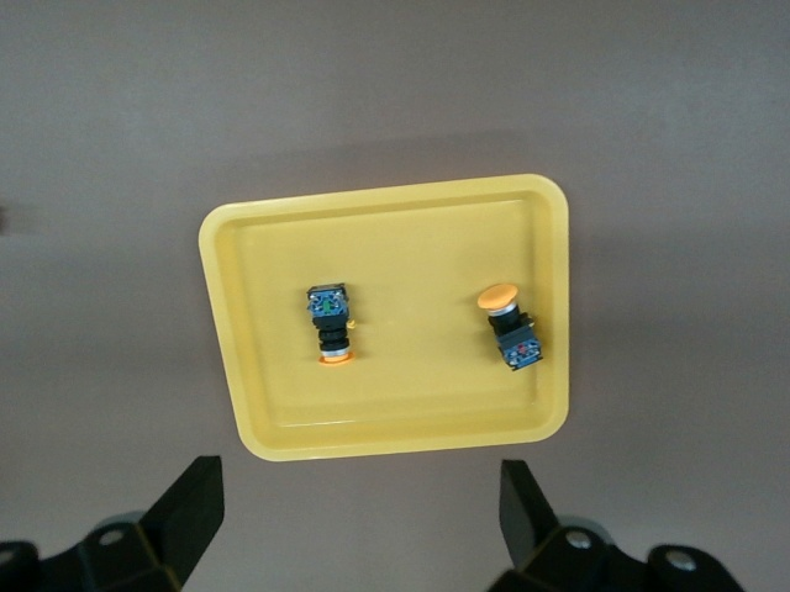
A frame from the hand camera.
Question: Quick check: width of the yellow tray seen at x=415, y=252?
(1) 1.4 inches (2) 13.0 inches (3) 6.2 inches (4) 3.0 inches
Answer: (2) 13.0 inches

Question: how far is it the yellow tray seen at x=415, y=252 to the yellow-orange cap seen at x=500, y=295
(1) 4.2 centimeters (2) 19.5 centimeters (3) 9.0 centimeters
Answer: (3) 9.0 centimeters

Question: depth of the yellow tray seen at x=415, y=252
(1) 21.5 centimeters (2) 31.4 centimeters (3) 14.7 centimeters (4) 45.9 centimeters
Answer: (4) 45.9 centimeters

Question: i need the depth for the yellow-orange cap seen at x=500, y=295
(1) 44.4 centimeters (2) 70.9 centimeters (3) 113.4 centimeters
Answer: (1) 44.4 centimeters

